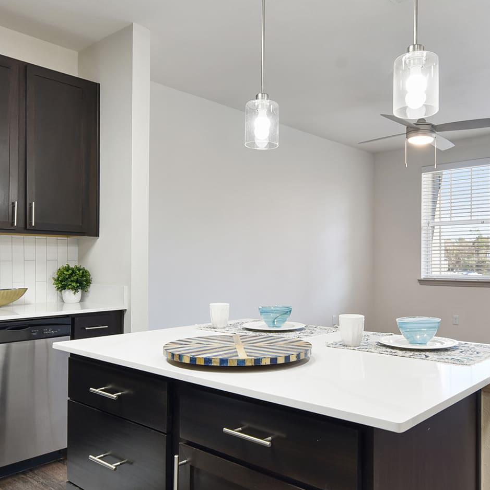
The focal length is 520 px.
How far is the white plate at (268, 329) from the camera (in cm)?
207.0
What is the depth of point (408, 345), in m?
1.75
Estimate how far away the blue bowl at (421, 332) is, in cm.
169.6
